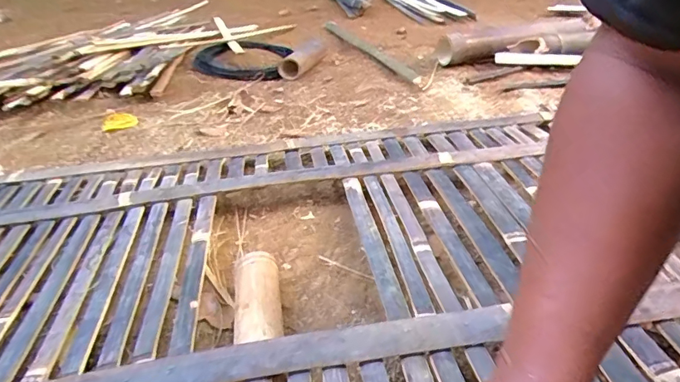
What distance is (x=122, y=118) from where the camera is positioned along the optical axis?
1205 millimetres

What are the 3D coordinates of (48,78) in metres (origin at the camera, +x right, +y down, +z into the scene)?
(-0.784, -0.303, 1.332)

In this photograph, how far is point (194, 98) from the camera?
4.251 ft

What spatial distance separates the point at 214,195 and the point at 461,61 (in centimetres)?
88.7

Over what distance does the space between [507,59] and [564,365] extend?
4.190 feet

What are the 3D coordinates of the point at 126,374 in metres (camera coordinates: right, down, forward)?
(-0.212, 0.183, 0.493)

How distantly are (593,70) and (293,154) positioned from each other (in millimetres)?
727

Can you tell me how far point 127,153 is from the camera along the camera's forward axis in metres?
1.08

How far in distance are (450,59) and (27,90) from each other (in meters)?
1.14

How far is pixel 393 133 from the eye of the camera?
1.04 meters

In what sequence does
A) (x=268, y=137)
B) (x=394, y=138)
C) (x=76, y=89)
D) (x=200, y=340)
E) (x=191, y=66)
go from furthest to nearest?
(x=191, y=66), (x=76, y=89), (x=268, y=137), (x=394, y=138), (x=200, y=340)

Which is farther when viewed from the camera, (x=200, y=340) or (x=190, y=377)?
(x=200, y=340)

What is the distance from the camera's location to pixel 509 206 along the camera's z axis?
29.21 inches

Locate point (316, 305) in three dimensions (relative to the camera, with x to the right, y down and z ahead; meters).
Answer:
(-0.031, 0.152, 0.658)

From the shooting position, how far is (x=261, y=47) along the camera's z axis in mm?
1666

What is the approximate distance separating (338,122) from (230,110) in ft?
0.93

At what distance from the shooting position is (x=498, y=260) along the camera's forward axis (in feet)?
2.05

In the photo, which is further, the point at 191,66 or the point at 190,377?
the point at 191,66

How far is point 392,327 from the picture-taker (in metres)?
0.52

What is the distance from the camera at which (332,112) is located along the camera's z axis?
1191 mm

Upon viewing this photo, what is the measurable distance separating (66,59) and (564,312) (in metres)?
1.45

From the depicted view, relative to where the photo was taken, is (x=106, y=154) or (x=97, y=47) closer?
(x=106, y=154)

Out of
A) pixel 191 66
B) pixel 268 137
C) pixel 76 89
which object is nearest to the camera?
pixel 268 137
